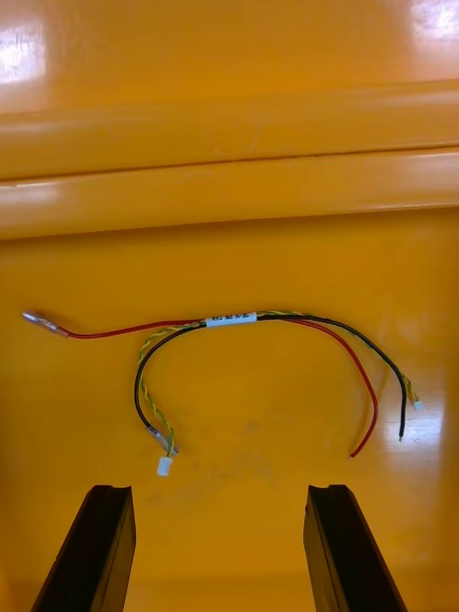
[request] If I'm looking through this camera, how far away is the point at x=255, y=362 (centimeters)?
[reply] About 19.3 cm.
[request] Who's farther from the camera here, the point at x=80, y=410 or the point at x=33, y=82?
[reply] The point at x=80, y=410.
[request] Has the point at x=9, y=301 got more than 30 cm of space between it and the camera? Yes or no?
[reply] No.
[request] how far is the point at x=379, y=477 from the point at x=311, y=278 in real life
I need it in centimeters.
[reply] About 12.6 cm.
